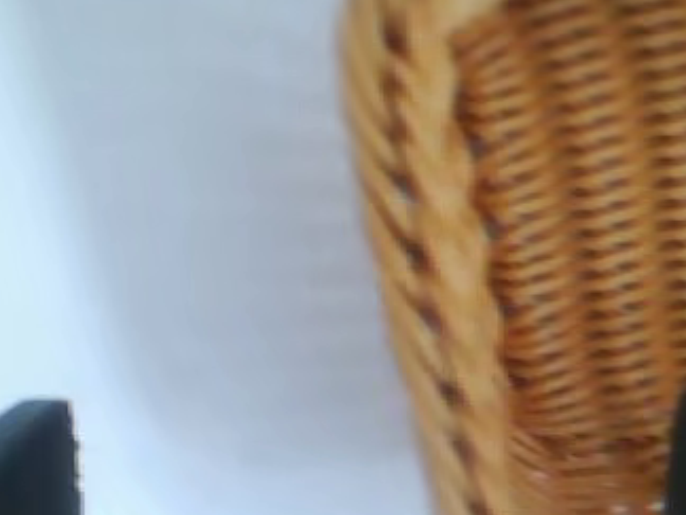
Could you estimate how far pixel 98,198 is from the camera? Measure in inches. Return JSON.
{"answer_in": 10.3}
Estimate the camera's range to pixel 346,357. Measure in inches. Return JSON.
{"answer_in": 11.1}
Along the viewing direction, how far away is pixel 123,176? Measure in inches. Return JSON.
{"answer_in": 10.3}
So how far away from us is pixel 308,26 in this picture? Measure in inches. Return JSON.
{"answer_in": 10.3}
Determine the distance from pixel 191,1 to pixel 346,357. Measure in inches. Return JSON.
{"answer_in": 3.8}
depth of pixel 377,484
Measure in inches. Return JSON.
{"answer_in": 11.5}
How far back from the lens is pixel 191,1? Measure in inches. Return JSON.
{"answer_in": 10.0}
